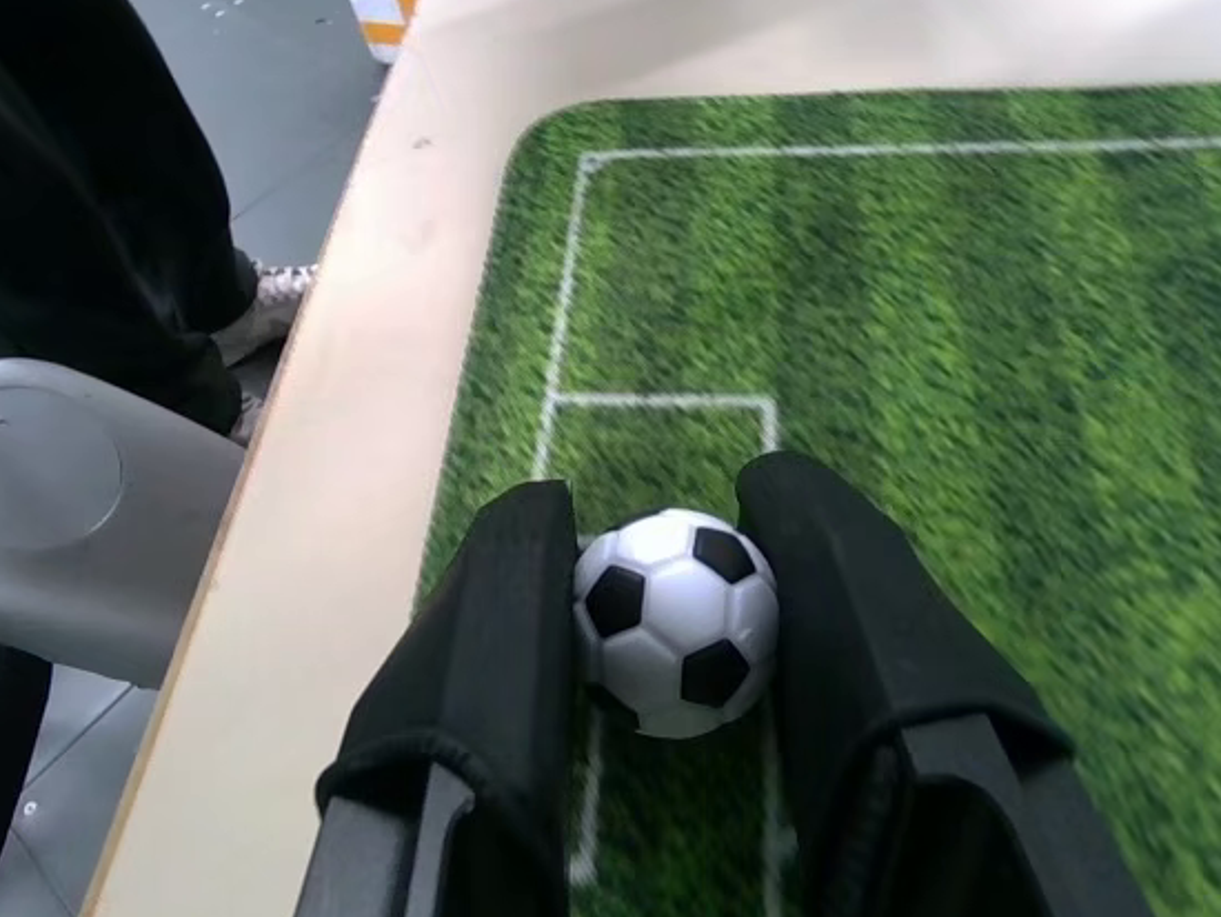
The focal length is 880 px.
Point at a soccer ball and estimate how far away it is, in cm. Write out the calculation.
Pixel: (680, 620)
Edge pixels: (664, 512), (693, 736)
Apparent span = sqrt((693 - 664)^2 + (736 - 512)^2) = 226 px
Real span: about 2.1 cm
Distance from the camera = focal length * real span / apparent span = 880 * 2.1 / 226 = 8.2 cm
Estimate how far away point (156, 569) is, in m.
0.301
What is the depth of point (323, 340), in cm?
13.6
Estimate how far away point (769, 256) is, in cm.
13.2
